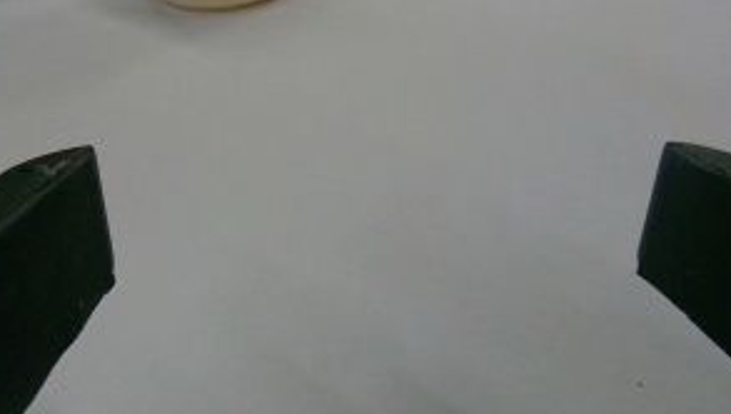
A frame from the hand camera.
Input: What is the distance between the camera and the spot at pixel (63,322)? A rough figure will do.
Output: 8 cm
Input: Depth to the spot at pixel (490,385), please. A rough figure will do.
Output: 14 cm
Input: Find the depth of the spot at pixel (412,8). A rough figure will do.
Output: 31 cm
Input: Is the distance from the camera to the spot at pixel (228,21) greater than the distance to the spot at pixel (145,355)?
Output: yes
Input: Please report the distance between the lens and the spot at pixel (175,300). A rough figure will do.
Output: 16 cm
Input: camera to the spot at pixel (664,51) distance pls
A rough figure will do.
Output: 26 cm
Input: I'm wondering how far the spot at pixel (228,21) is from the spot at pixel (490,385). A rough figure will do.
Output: 24 cm
